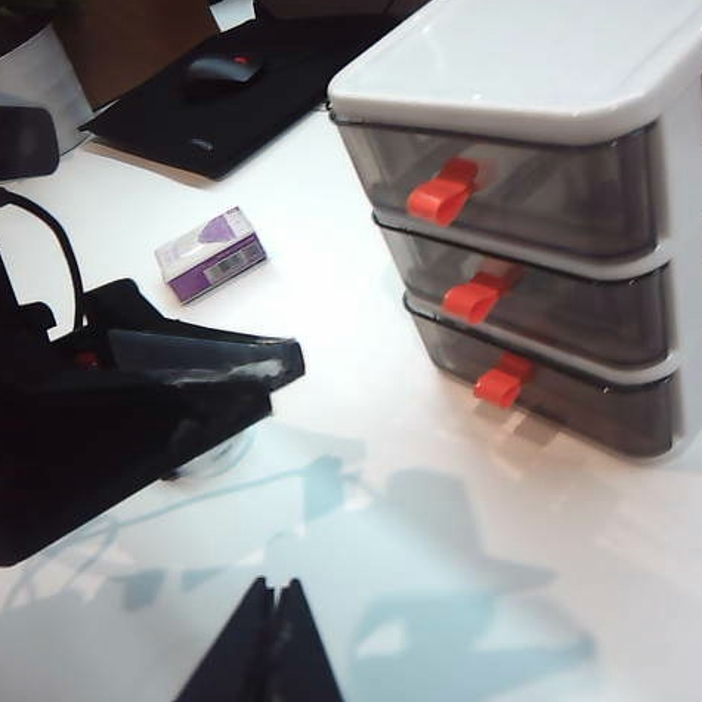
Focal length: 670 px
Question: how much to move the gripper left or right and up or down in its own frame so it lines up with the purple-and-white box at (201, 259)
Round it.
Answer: left: 4 inches, then down: 5 inches

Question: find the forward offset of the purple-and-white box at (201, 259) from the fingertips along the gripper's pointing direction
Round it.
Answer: 15 inches

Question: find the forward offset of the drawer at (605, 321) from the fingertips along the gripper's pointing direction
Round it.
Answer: 6 inches

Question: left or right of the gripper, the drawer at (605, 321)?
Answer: right

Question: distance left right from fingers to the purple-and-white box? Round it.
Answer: left: 4 inches

